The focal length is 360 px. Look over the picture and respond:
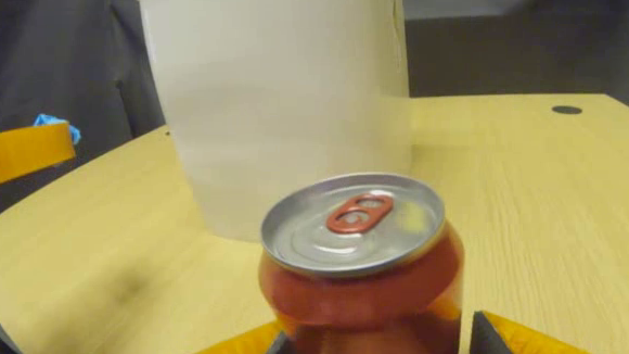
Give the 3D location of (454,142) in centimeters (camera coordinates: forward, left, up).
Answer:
(42.7, -18.4, 5.2)

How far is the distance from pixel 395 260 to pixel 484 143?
37.8 cm

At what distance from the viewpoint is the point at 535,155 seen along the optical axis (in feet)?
1.10

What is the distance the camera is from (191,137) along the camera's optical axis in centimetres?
26.7

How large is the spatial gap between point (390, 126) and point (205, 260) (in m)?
0.20

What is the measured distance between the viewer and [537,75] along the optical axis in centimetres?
56.7

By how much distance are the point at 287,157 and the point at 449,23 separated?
56.4 cm

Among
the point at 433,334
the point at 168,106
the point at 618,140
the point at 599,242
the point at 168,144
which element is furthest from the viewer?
the point at 168,144

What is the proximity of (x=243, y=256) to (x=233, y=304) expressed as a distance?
61 millimetres

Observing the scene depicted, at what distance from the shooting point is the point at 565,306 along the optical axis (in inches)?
5.78

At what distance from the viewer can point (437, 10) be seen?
60.0 cm

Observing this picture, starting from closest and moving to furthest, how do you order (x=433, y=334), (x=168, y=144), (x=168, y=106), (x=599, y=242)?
(x=433, y=334) → (x=599, y=242) → (x=168, y=106) → (x=168, y=144)

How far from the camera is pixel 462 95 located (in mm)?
663

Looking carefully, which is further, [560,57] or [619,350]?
[560,57]

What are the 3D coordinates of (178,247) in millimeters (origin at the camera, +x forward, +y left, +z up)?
(310, 133, -74)

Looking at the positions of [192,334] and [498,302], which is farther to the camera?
[192,334]

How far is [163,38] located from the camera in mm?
231

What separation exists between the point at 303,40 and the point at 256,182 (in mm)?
124

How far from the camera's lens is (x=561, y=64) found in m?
0.53

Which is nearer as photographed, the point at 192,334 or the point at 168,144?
the point at 192,334

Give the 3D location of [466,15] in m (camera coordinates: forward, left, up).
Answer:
(0.577, -0.289, 0.372)

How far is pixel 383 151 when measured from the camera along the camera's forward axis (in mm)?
253

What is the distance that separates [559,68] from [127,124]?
50.83 inches
